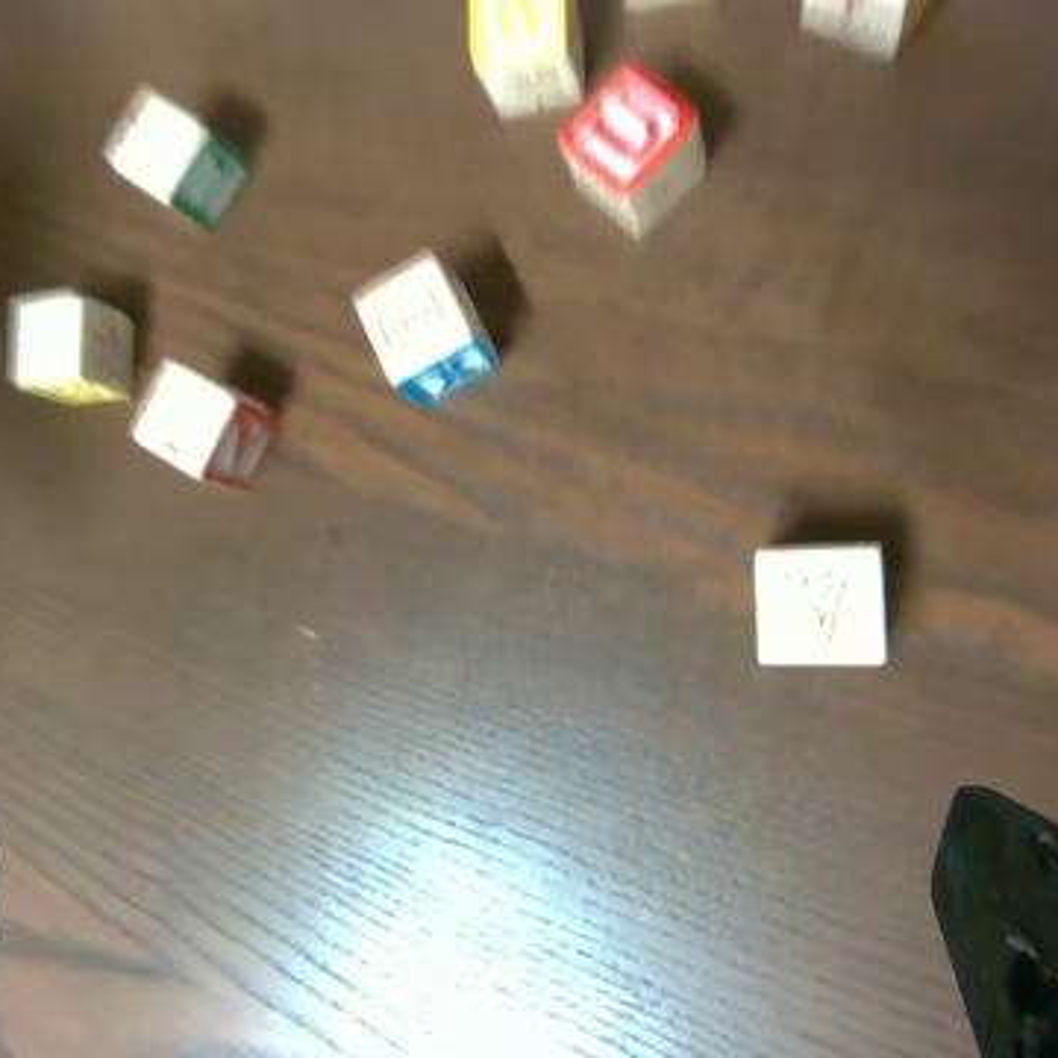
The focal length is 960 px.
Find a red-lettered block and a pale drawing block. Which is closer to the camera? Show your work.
Red-lettered block: pixel (636, 130), depth: about 27.1 cm
Pale drawing block: pixel (818, 577), depth: about 24.4 cm
Comparison: 24.4 < 27.1
Answer: pale drawing block
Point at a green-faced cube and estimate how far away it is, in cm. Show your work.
Pixel: (166, 151)
Endpoints: (154, 194), (200, 122)
Apparent size = sqrt((200 - 154)^2 + (194 - 122)^2) = 85 px
Real size: about 2.9 cm
Distance = focal length * real size / apparent size = 960 * 2.9 / 85 = 32.8 cm
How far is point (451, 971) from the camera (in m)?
0.298
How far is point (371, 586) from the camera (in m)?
0.320
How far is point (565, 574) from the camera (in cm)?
29.7
